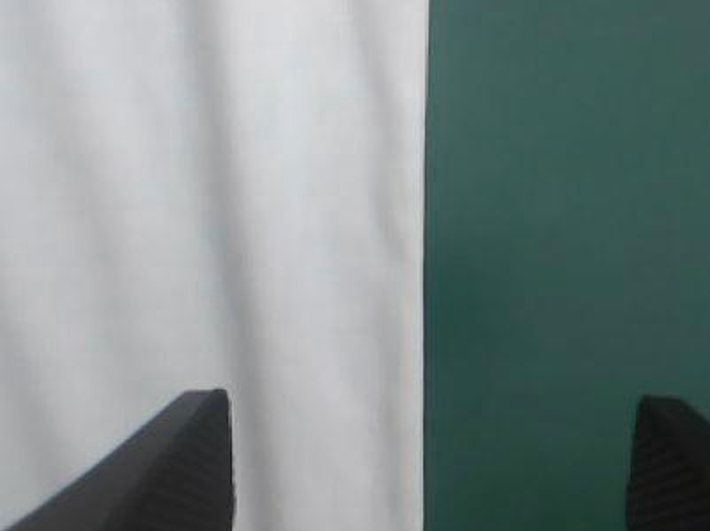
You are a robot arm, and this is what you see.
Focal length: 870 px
Q: Need the left-right offset of the T-shirt @ (124, 144) wrt the fingertips.
A) 0.082m to the left
B) 0.082m to the right
A: A
Q: Looking through the wrist camera, do I go up or down to face the T-shirt @ (124, 144) head-on?
A) down
B) up
A: B
Q: Forward gap along the gripper's axis between gripper tips and the T-shirt @ (124, 144)?
A) 0.180m
B) 0.059m
C) 0.086m
D) 0.125m
A: D
